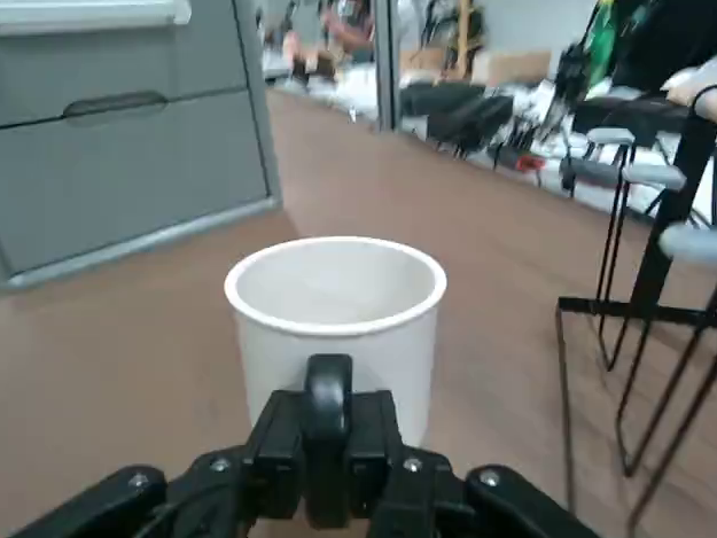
depth order the spot at pixel (x=279, y=231) vs the spot at pixel (x=427, y=109) - farther: The spot at pixel (x=427, y=109).
the spot at pixel (x=534, y=353) camera range: 34.4 cm.
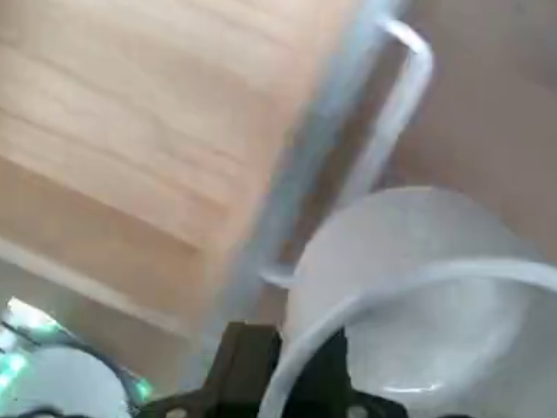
depth order the spot at pixel (x=87, y=372) vs the spot at pixel (x=242, y=51) - farther: The spot at pixel (x=87, y=372).
the spot at pixel (x=33, y=199) camera range: 40.4 cm.
